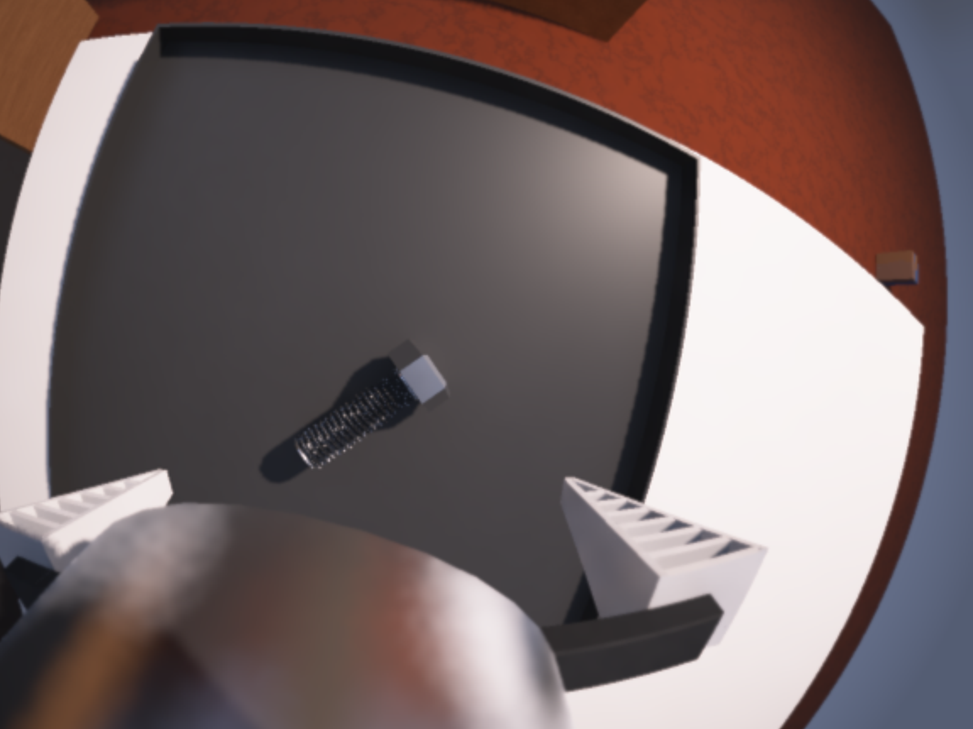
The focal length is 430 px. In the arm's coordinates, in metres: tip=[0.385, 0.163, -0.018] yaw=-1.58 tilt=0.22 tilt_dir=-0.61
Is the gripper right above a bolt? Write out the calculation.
Bolt: pixel (376, 405)
Spot straight below the gripper: (357, 434)
Offset right in the image ≈ 0.008 m
Offset up in the image ≈ 0.012 m
Image right, in the arm's axes = (cos(yaw), sin(yaw)) = (cos(-1.58), sin(-1.58)) = (-0.009, -1.000)
Image up, in the arm's axes = (-sin(yaw), cos(yaw)) = (1.000, -0.009)
Move = offset right × image right + offset up × image up = 0.008 × (-0.009, -1.000) + 0.012 × (1.000, -0.009) = (0.012, -0.008) m
New position = tip + move = (0.385, 0.163) + (0.012, -0.008) = (0.397, 0.155) m
Distance to move = √(0.012² + (-0.008)²) = 0.014 m
Lined up (within 0.02 m)? 0.014 < 0.02, so yes
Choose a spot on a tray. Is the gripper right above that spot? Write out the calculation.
Tray: pixel (351, 249)
Spot straight below the gripper: (357, 434)
Offset right in the image ≈ -0.003 m
Offset up in the image ≈ 0.074 m
Image right, in the arm's axes = (cos(yaw), sin(yaw)) = (cos(-1.58), sin(-1.58)) = (-0.009, -1.000)
Image up, in the arm's axes = (-sin(yaw), cos(yaw)) = (1.000, -0.009)
Move = offset right × image right + offset up × image up = -0.003 × (-0.009, -1.000) + 0.074 × (1.000, -0.009) = (0.074, 0.002) m
New position = tip + move = (0.385, 0.163) + (0.074, 0.002) = (0.459, 0.165) m
Distance to move = √(0.074² + 0.002²) = 0.074 m
Lined up (within 0.02 m)? 0.074 ≥ 0.02, so no
